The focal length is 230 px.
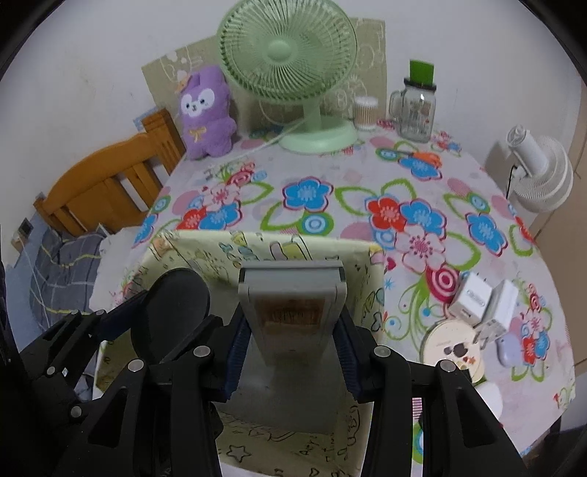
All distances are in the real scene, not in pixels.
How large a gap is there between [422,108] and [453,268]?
0.339m

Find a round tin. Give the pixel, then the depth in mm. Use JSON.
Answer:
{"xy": [452, 349], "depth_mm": 166}

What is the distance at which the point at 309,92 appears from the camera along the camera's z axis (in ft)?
0.964

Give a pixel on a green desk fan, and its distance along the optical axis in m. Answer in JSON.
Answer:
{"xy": [290, 66], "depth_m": 0.243}

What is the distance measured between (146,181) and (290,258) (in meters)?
0.656

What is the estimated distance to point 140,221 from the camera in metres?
0.714

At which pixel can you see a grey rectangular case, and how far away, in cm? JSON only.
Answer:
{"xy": [291, 294], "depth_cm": 9.1}

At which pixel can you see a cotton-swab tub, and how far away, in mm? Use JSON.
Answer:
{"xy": [364, 112], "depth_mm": 417}

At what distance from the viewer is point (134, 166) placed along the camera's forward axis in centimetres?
53.4

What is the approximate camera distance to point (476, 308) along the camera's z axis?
168 millimetres

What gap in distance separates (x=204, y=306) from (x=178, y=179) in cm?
41.6

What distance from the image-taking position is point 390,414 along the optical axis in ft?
0.158

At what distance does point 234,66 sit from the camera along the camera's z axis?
26.2 centimetres

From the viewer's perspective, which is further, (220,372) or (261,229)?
(261,229)

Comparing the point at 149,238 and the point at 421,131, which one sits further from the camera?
the point at 421,131

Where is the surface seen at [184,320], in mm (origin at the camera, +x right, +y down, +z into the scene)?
(-67, 43, 125)

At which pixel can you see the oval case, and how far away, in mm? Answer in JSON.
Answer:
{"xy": [172, 305], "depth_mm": 133}

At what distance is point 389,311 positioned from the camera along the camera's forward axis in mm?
213

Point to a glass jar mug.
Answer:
(414, 110)

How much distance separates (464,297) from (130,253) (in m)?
0.490

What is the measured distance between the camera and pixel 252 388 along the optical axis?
18.1 cm

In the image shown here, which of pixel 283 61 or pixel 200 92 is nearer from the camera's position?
pixel 283 61

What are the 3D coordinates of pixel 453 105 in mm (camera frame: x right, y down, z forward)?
(461, -418, 416)
